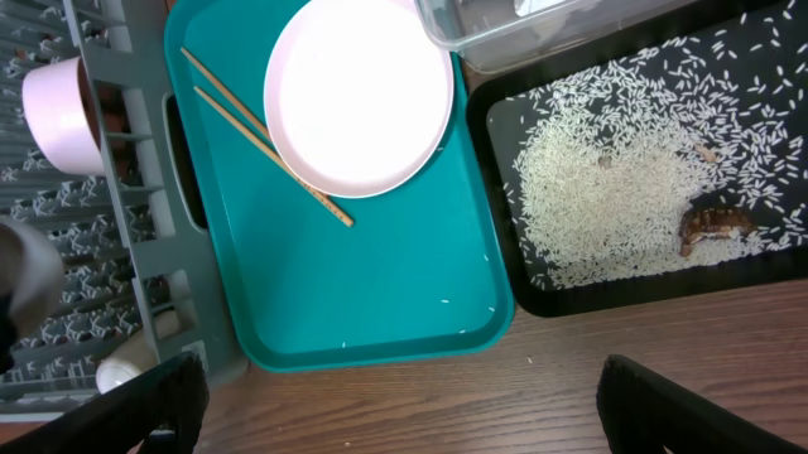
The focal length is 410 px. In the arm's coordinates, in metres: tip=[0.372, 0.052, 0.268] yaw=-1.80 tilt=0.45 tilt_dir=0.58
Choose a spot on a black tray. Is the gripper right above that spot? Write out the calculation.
Black tray: pixel (773, 266)
Going straight down, the gripper lands at: (505, 230)
Gap right in the image ≈ 0.181 m
Gap up in the image ≈ -0.015 m
Image right, in the arm's axes = (cos(yaw), sin(yaw)) = (cos(-1.80), sin(-1.80)) = (-0.227, -0.974)
Image up, in the arm's axes = (-sin(yaw), cos(yaw)) = (0.974, -0.227)
Move = gap right · image right + gap up · image up = 0.181 · (-0.227, -0.974) + (-0.015) · (0.974, -0.227) = (-0.056, -0.173) m
Goal = tip + move = (0.372, 0.052) + (-0.056, -0.173) = (0.316, -0.121) m
Length of the move = √((-0.056)² + (-0.173)²) = 0.182 m
Lined up (within 0.02 m)? 0.182 ≥ 0.02, so no
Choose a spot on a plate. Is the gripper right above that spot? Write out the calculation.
Plate: pixel (360, 80)
Going straight down, the gripper lands at: (505, 230)
Gap right in the image ≈ -0.135 m
Gap up in the image ≈ 0.132 m
Image right, in the arm's axes = (cos(yaw), sin(yaw)) = (cos(-1.80), sin(-1.80)) = (-0.227, -0.974)
Image up, in the arm's axes = (-sin(yaw), cos(yaw)) = (0.974, -0.227)
Move = gap right · image right + gap up · image up = -0.135 · (-0.227, -0.974) + 0.132 · (0.974, -0.227) = (0.159, 0.102) m
Goal = tip + move = (0.372, 0.052) + (0.159, 0.102) = (0.531, 0.154) m
Length of the move = √(0.159² + 0.102²) = 0.189 m
Lined up (within 0.02 m)? 0.189 ≥ 0.02, so no
